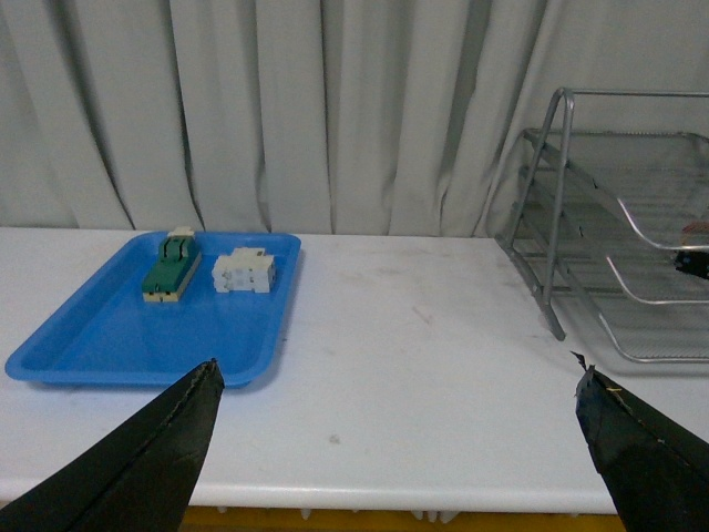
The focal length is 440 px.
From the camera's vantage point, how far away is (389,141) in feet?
2.174

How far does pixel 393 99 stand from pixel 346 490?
505 mm

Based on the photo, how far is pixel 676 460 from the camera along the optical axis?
0.237 ft

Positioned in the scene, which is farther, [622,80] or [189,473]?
[622,80]

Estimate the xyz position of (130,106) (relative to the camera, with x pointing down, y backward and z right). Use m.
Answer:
(-0.237, -0.630, -0.322)

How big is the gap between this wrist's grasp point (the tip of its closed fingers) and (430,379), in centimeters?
38.1

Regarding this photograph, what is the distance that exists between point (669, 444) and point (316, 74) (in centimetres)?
61.2

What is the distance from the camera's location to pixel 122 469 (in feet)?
0.216

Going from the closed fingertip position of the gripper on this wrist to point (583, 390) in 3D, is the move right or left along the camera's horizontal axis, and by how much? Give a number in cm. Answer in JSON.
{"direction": "right", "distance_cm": 4.2}

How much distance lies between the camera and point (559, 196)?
0.515m

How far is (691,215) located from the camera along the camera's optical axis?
667mm

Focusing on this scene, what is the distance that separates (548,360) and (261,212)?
1.583ft

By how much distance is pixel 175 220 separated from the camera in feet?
2.430

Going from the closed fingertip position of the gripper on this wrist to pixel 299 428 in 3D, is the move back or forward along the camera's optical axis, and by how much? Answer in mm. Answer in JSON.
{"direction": "forward", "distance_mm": 305}

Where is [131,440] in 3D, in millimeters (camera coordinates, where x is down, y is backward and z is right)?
(27, -72, -36)

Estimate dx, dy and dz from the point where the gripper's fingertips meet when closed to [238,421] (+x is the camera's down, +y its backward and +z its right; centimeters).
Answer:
(11.8, -30.9, -11.7)

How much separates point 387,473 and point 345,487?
3.7 centimetres

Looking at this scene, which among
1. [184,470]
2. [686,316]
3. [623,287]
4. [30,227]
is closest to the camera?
[184,470]

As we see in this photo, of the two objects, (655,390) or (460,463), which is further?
(655,390)

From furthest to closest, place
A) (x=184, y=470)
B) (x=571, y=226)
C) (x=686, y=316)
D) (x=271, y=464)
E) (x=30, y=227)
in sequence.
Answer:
(x=30, y=227) → (x=686, y=316) → (x=571, y=226) → (x=271, y=464) → (x=184, y=470)

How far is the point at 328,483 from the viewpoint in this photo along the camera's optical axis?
1.177ft

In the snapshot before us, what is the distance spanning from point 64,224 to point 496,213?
0.738 meters

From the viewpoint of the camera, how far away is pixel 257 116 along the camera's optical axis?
637mm

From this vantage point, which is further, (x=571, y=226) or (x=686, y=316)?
(x=686, y=316)

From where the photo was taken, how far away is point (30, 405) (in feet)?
1.400

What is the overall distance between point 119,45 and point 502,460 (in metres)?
0.674

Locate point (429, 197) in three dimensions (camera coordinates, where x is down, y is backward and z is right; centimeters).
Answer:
(-11.8, -70.3, 11.9)
